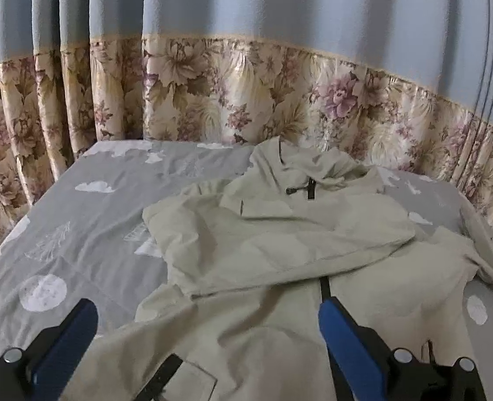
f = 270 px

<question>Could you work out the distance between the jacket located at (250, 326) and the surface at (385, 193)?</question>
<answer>42.6 cm</answer>
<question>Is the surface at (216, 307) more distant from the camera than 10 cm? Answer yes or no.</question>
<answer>Yes</answer>
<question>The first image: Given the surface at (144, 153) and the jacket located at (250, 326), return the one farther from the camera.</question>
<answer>The surface at (144, 153)</answer>
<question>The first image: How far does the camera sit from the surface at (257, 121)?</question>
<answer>59.8 cm</answer>
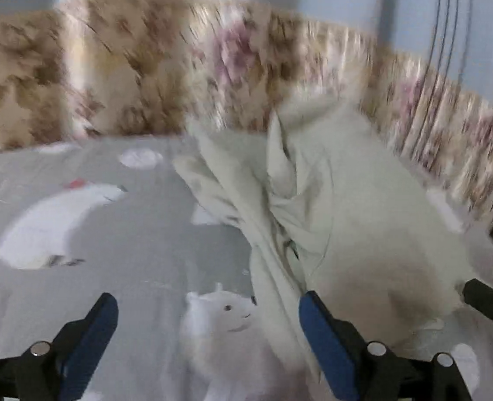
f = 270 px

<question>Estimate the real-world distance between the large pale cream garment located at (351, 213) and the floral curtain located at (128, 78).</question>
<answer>40.3 cm</answer>
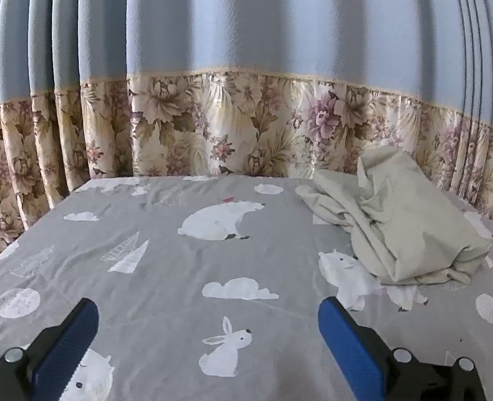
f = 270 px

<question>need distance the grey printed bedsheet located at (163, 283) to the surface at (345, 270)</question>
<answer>21.9 cm</answer>
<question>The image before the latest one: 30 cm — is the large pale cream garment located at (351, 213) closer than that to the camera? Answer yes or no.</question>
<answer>Yes</answer>
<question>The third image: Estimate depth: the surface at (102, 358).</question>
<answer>17.4 cm</answer>
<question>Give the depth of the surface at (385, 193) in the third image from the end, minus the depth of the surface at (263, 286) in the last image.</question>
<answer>22.9 cm</answer>
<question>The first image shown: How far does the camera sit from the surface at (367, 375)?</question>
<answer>6.7 cm</answer>
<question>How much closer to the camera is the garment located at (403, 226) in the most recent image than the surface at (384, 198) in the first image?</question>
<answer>8.2 cm</answer>
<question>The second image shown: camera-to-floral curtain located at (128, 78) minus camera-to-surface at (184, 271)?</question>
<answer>18.3 cm</answer>
